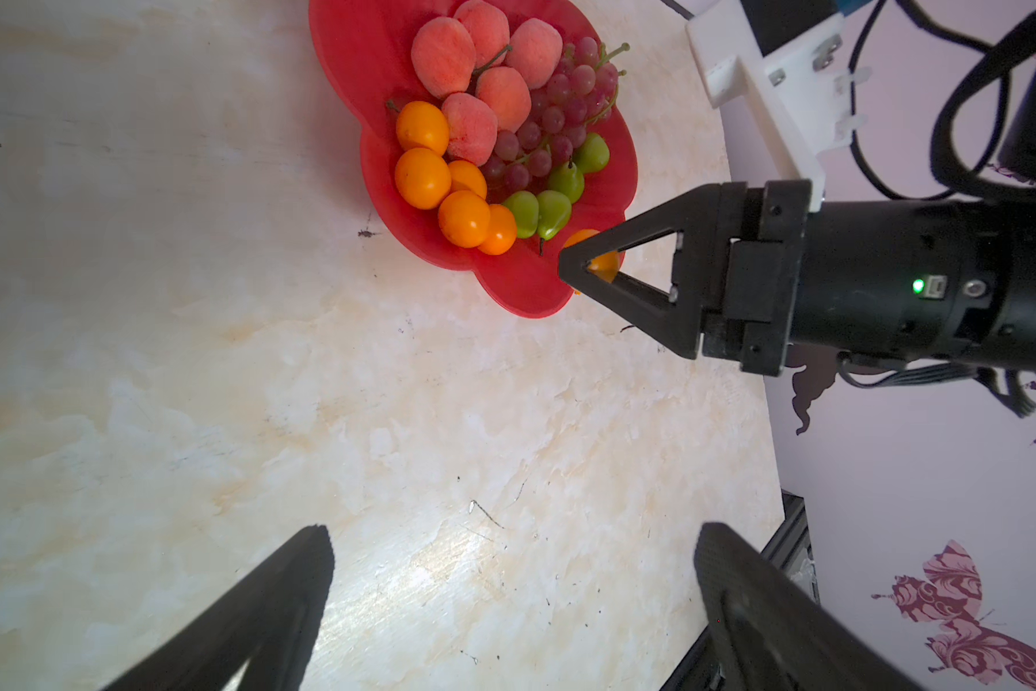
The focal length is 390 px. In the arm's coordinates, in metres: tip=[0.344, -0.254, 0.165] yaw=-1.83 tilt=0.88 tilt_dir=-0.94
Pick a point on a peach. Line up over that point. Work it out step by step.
Peach: at (441, 44)
Going straight down, the gripper lands at: (338, 467)
Gap right in the picture ≈ 0.031 m
Gap up in the picture ≈ 0.237 m
Picture right, in the arm's axes = (cos(yaw), sin(yaw)) = (cos(-1.83), sin(-1.83)) = (-0.256, -0.967)
Picture up, in the arm's axes = (-sin(yaw), cos(yaw)) = (0.967, -0.256)
Move = gap right * picture right + gap up * picture up = 0.031 * (-0.256, -0.967) + 0.237 * (0.967, -0.256) = (0.221, -0.091) m
New position = tip + move = (0.344, -0.254) + (0.221, -0.091) = (0.565, -0.345) m
Distance to move = sqrt(0.221^2 + (-0.091)^2) = 0.239 m
Lined up already (within 0.02 m)? 0.239 >= 0.02, so no
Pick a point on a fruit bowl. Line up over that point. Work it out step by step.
Fruit bowl: at (364, 32)
Going straight down, the gripper lands at: (338, 467)
Gap right in the picture ≈ -0.013 m, ignoring height (the point only appears right of the landing spot because of the viewpoint)
Gap up in the picture ≈ 0.224 m
Picture right, in the arm's axes = (cos(yaw), sin(yaw)) = (cos(-1.83), sin(-1.83)) = (-0.256, -0.967)
Picture up, in the arm's axes = (-sin(yaw), cos(yaw)) = (0.967, -0.256)
Move = gap right * picture right + gap up * picture up = -0.013 * (-0.256, -0.967) + 0.224 * (0.967, -0.256) = (0.220, -0.045) m
New position = tip + move = (0.344, -0.254) + (0.220, -0.045) = (0.564, -0.299) m
Distance to move = sqrt(0.220^2 + (-0.045)^2) = 0.225 m
Lined up already (within 0.02 m)? 0.225 >= 0.02, so no
